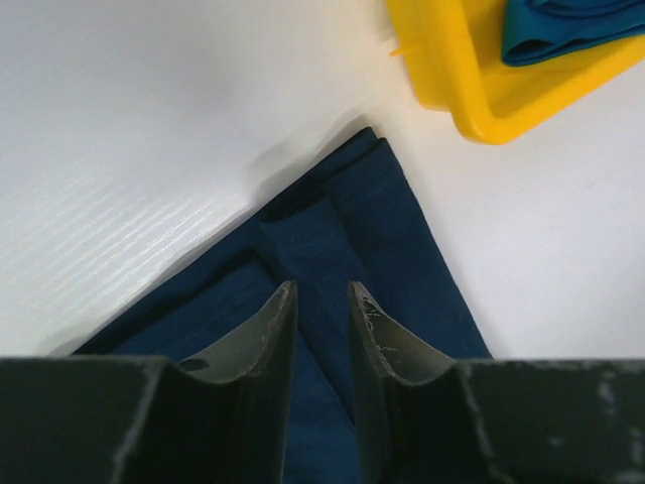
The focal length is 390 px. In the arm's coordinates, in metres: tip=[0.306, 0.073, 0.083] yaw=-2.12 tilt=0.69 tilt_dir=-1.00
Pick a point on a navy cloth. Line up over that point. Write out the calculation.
Navy cloth: pixel (393, 232)
Going straight down, the gripper lands at: (281, 244)
Error right in the picture ≈ 0.069 m
Error up in the picture ≈ 0.000 m
Picture right, in the arm's axes = (cos(yaw), sin(yaw)) = (cos(-2.12), sin(-2.12)) = (-0.522, -0.853)
Picture up, in the arm's axes = (-sin(yaw), cos(yaw)) = (0.853, -0.522)
Move = error right · picture right + error up · picture up = 0.069 · (-0.522, -0.853) + 0.000 · (0.853, -0.522) = (-0.036, -0.059) m
New position = tip + move = (0.306, 0.073) + (-0.036, -0.059) = (0.270, 0.014) m
Distance to move = √((-0.036)² + (-0.059)²) = 0.069 m
Lined up already (within 0.02 m)? 0.069 ≥ 0.02, so no
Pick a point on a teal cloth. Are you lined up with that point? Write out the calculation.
Teal cloth: pixel (564, 30)
Going straight down, the gripper lands at: (281, 244)
Error right in the picture ≈ 0.149 m
Error up in the picture ≈ 0.107 m
Picture right, in the arm's axes = (cos(yaw), sin(yaw)) = (cos(-2.12), sin(-2.12)) = (-0.522, -0.853)
Picture up, in the arm's axes = (-sin(yaw), cos(yaw)) = (0.853, -0.522)
Move = error right · picture right + error up · picture up = 0.149 · (-0.522, -0.853) + 0.107 · (0.853, -0.522) = (0.013, -0.183) m
New position = tip + move = (0.306, 0.073) + (0.013, -0.183) = (0.319, -0.110) m
Distance to move = √(0.013² + (-0.183)²) = 0.183 m
Lined up (within 0.02 m)? 0.183 ≥ 0.02, so no
